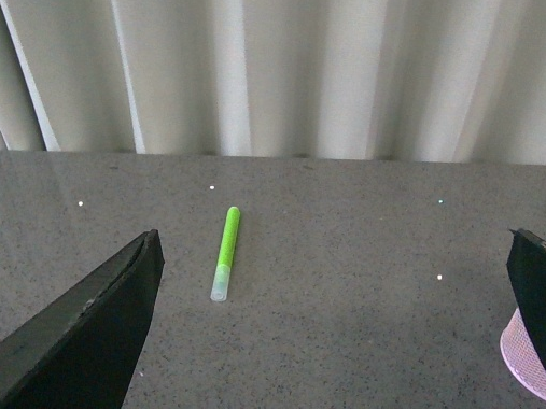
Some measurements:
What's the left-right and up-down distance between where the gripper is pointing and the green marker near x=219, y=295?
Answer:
left by 8.1 cm / down by 26.8 cm
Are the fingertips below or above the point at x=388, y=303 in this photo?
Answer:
above
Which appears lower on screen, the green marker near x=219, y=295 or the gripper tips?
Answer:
the green marker near x=219, y=295
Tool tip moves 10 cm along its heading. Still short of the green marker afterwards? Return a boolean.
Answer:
true
